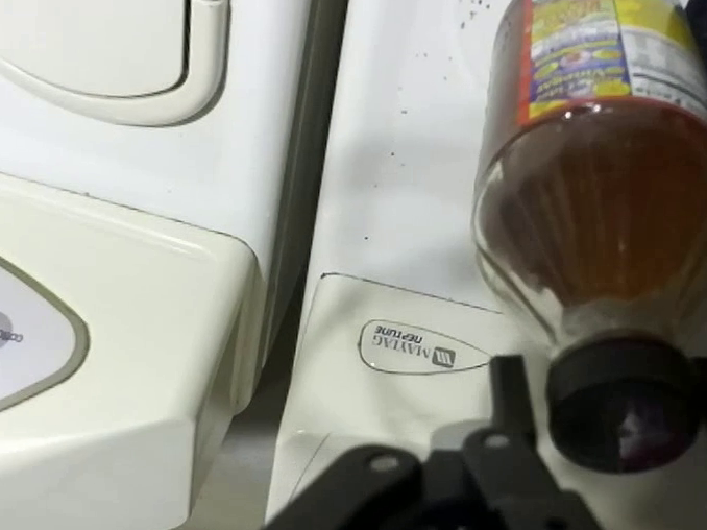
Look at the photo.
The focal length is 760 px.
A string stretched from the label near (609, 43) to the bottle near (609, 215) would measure 6 cm.
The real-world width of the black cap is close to 3 cm.
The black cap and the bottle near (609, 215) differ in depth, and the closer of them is the black cap.
